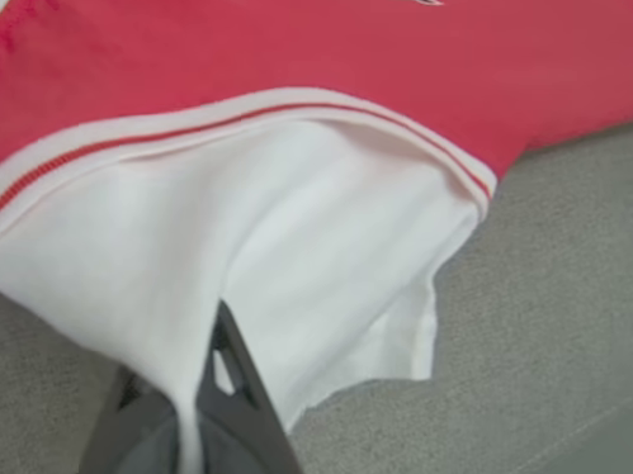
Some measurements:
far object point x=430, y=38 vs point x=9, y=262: Point x=430, y=38.
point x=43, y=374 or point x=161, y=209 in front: Point x=161, y=209.
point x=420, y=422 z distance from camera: 22.9 cm.
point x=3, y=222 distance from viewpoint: 11.7 cm.
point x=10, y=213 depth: 11.8 cm.
